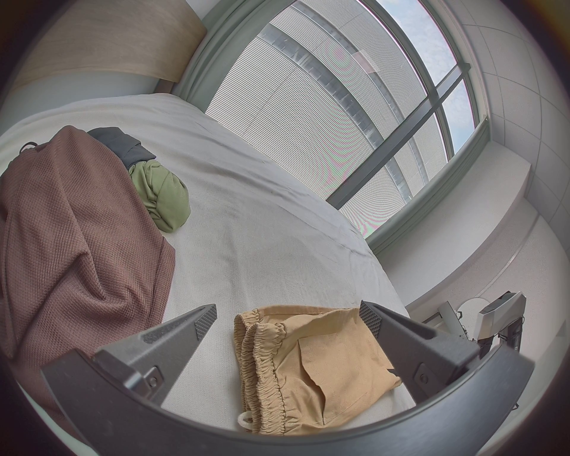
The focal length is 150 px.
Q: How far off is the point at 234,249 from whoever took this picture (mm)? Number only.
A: 267
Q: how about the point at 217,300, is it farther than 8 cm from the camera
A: yes
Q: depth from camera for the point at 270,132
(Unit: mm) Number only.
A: 1023
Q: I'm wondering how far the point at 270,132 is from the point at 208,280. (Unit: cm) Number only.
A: 113.5
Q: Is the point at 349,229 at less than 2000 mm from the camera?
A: yes
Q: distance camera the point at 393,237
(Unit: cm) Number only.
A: 168.3
